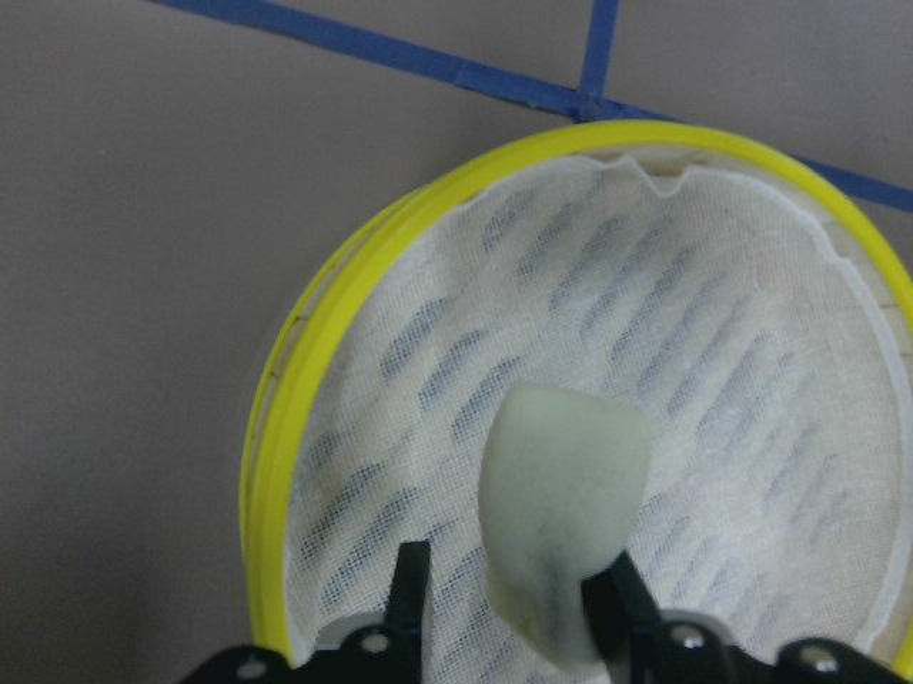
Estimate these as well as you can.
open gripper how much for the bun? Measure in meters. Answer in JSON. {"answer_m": 0.035}
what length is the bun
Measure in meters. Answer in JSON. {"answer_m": 0.060}
